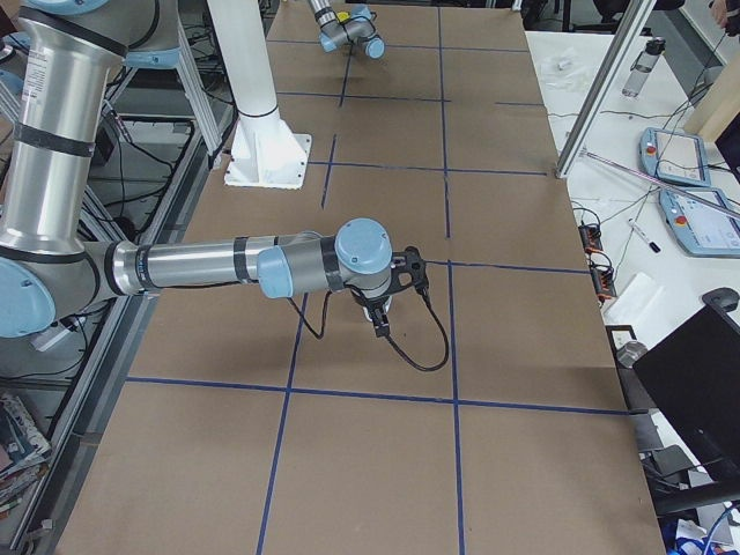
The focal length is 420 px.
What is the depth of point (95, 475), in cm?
91.4
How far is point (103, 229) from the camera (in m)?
1.823
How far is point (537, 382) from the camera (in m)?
1.034
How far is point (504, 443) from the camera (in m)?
0.954
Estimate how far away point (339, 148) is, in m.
1.530
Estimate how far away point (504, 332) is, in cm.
111.5
